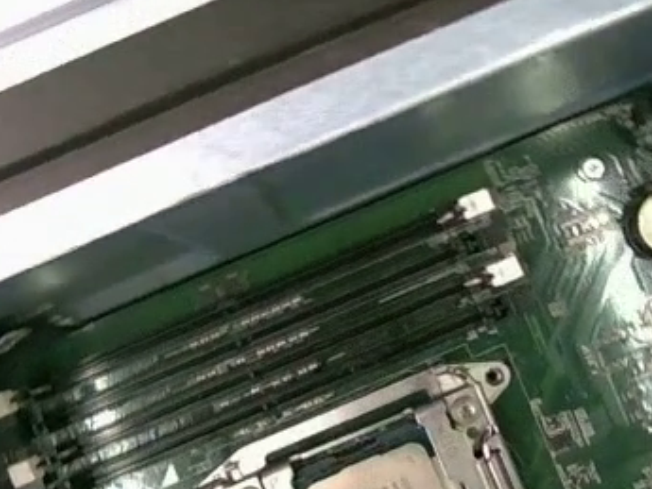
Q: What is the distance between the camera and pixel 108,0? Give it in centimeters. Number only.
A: 25.6
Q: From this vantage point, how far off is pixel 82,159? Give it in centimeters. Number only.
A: 8.1
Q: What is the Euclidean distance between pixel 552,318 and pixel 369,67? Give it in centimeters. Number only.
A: 16.5
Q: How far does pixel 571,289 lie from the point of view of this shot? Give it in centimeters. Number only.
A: 22.7
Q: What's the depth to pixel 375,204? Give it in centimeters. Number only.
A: 22.2
